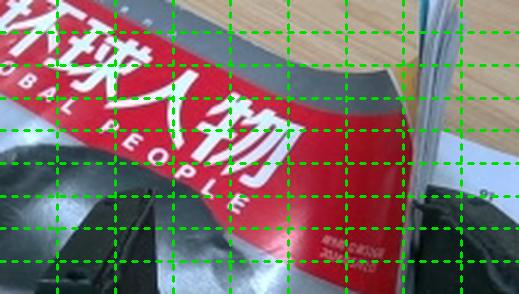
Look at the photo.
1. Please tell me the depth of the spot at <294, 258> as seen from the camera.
147 mm
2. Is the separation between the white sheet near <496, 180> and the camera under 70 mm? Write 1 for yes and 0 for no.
0
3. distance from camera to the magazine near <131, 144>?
167 mm
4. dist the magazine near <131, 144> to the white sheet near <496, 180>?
113 mm
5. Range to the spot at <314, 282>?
143 mm
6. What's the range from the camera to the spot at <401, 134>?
170 mm
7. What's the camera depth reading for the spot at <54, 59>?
187 mm
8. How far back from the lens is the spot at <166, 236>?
149 mm
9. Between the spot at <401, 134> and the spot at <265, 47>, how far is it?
59 mm
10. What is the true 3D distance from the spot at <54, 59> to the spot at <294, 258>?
111 mm
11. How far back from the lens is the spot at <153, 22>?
200 mm
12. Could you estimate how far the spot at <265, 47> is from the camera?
194 mm
